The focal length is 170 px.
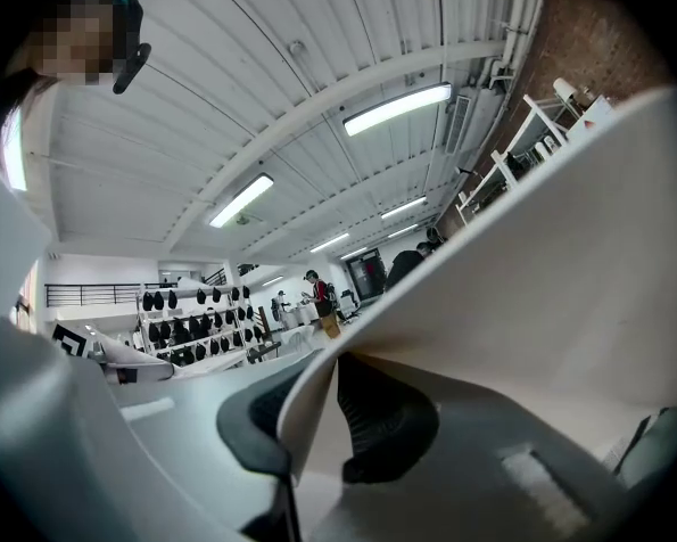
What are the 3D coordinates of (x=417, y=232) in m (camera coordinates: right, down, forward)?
(2.339, -1.125, 4.845)

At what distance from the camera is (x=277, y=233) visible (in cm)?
365.4

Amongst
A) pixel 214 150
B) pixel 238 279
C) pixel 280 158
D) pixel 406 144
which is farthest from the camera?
pixel 238 279

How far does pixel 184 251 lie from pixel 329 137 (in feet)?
10.80

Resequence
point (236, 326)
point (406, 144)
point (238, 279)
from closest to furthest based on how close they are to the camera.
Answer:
point (406, 144), point (236, 326), point (238, 279)

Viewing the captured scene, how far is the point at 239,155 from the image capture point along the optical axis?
1.51 metres

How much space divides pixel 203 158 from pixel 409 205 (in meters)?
4.15

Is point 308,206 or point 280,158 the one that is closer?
point 280,158

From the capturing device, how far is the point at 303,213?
3.39 metres

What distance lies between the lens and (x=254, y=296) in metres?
5.44

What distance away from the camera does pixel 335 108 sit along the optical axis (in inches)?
56.15

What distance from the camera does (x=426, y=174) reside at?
325.9cm

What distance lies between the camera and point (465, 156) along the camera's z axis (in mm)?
2763

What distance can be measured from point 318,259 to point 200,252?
3033 mm

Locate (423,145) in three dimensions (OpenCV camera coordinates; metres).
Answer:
(1.460, -2.112, 2.371)

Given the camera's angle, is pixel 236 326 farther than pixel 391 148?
Yes

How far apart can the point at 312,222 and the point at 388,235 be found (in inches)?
91.32

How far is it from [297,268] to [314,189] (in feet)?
8.50

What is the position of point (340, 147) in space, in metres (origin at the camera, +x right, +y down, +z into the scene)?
(0.042, -1.659, 2.027)

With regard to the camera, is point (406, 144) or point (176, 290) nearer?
point (176, 290)

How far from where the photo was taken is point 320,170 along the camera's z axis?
2.34m

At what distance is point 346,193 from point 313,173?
887 mm

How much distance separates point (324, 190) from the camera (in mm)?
2899
